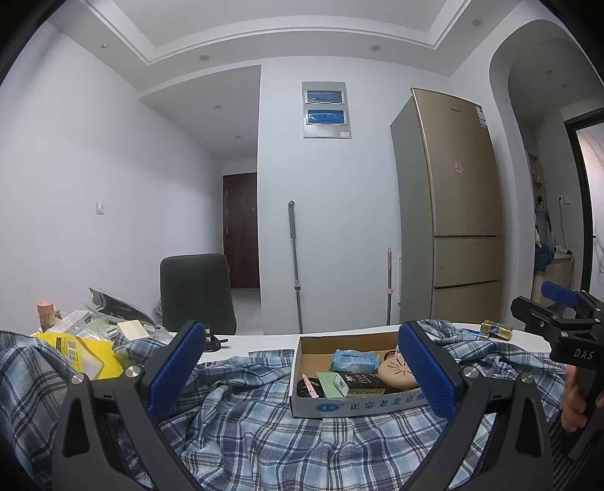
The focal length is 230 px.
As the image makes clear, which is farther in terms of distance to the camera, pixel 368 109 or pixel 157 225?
pixel 157 225

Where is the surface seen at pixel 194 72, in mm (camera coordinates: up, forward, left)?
(1634, 1423, 965)

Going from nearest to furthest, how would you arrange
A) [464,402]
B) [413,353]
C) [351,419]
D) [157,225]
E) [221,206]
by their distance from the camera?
[464,402], [413,353], [351,419], [157,225], [221,206]

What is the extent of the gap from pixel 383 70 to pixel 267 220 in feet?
5.18

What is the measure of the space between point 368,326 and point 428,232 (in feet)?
2.59

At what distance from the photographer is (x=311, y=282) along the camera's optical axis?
150.5 cm

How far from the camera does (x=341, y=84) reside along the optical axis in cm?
139.2

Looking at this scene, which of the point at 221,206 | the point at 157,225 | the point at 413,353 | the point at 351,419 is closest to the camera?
the point at 413,353

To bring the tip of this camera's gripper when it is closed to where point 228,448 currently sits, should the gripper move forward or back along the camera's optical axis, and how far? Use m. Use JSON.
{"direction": "forward", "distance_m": 0.056}

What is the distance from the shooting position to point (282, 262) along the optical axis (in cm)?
150.3

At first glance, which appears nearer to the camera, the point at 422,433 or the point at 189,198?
the point at 422,433

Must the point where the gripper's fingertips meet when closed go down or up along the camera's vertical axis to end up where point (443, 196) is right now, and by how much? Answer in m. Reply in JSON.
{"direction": "up", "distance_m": 0.319}

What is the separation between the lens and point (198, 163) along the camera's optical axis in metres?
3.06

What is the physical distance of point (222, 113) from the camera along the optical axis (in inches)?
88.21

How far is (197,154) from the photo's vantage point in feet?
9.84

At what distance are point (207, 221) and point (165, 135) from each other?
1.63 m

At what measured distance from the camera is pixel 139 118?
154.7cm

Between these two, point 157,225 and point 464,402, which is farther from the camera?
point 157,225

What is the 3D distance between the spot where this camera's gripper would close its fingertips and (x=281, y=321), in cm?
146.4

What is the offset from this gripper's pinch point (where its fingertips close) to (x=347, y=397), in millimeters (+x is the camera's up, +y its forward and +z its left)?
(-140, 113, -56)

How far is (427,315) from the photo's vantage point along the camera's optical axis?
3.471ft

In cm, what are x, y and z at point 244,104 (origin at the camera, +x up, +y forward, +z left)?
(165.7, 211.9, 63.6)

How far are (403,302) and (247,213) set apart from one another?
3299mm

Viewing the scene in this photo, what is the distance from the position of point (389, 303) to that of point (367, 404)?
1.01m

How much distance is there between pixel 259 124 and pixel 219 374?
63.06 inches

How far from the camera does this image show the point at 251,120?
8.317 ft

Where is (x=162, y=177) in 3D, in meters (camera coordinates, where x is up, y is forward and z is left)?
(0.869, 2.167, 1.564)
